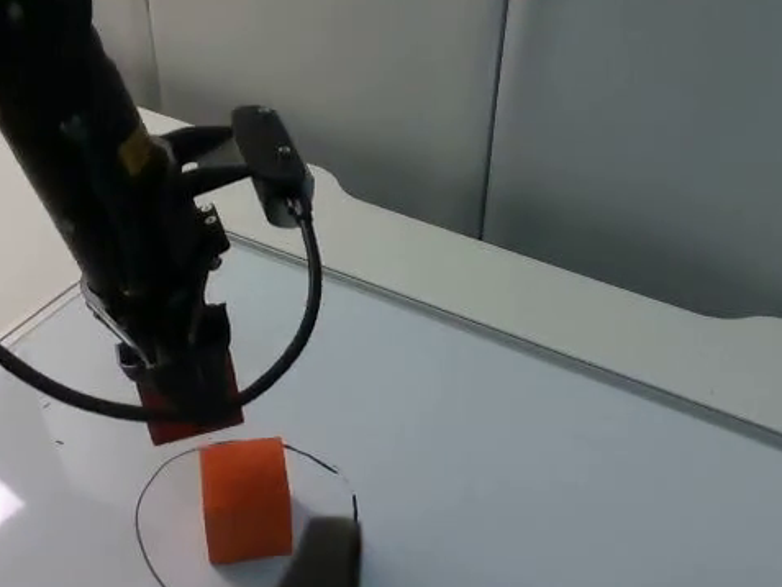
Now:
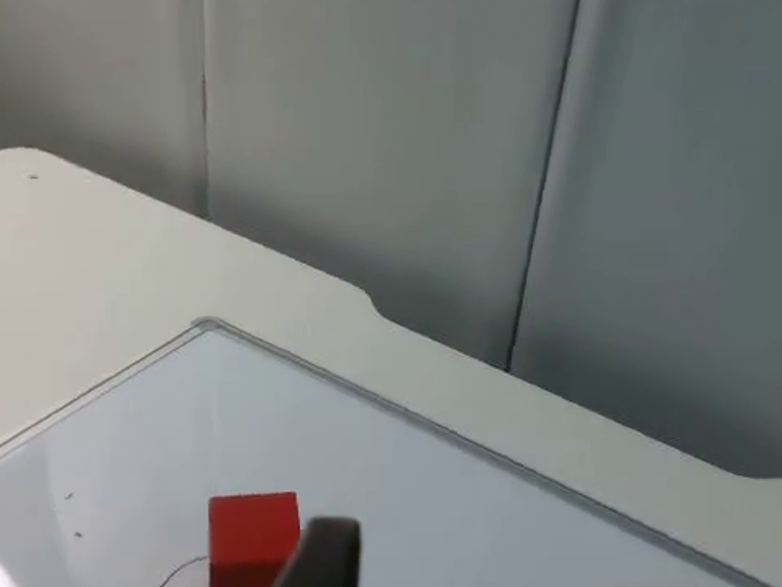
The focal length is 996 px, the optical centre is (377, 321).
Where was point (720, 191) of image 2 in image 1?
[680, 29]
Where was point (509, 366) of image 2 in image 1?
[482, 231]
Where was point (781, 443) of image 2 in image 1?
[756, 281]
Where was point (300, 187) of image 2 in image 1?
[253, 69]
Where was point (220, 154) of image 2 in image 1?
[167, 42]
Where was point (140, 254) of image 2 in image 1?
hidden
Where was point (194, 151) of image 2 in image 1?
[140, 42]
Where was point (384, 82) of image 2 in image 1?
out of view
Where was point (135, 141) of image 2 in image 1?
hidden
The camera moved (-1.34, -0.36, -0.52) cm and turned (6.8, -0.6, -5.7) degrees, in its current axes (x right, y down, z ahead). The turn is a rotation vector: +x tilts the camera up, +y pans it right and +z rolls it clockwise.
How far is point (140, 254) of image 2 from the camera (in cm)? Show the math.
Same point in image 1: hidden, so can't triangulate
Depth by eye: about 97.7 cm
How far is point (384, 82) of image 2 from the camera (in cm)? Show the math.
Same point in image 1: out of view, so can't triangulate
Depth by eye: about 88.3 cm
